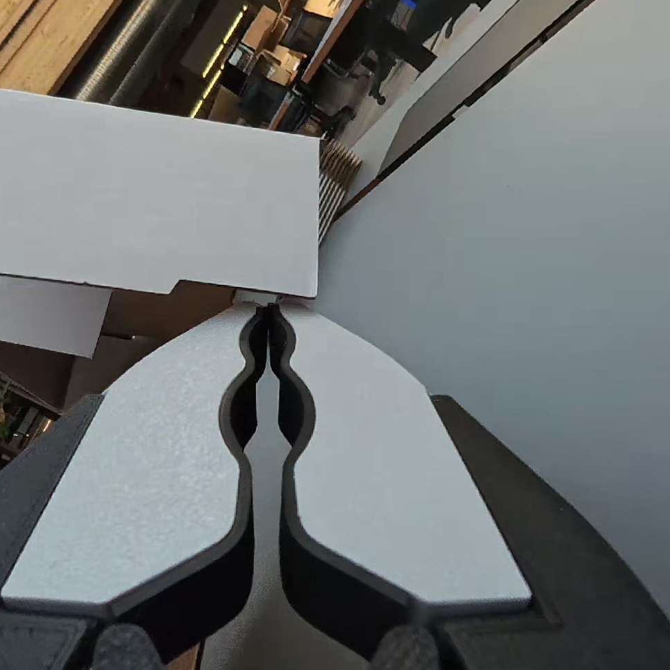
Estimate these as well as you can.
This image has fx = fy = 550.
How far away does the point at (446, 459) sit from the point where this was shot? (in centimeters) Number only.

8.6

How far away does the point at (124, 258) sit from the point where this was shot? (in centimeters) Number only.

11.1

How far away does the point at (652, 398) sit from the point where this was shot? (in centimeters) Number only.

17.4

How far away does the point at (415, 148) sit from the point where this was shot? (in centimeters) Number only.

53.8

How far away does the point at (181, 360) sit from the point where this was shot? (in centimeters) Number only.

10.1

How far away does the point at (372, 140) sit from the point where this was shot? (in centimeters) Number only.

70.1

